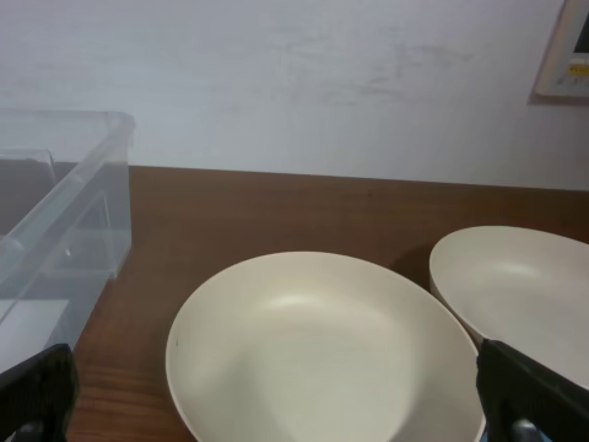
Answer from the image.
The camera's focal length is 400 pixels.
1. What distance is the cream bowl at column 315, row 350 from the camera at?
The cream bowl at column 315, row 350 sits about 319 mm away.
2. how far the cream bowl at column 315, row 350 from pixel column 130, row 329
Roughly 153 mm in a straight line.
3. How far from the camera would you say pixel column 546, row 47 is?
Depth: 537 mm.
4. Distance of pixel column 342, row 79 from the lens?
About 560 mm.
5. What depth does the camera see pixel column 587, row 365 at?
Close to 331 mm.
6. Which of pixel column 576, row 404 and pixel column 130, row 329 is at the greater distance from the camera?
Pixel column 130, row 329.
7. Give me the range from the camera to pixel column 341, row 155.
About 613 mm.
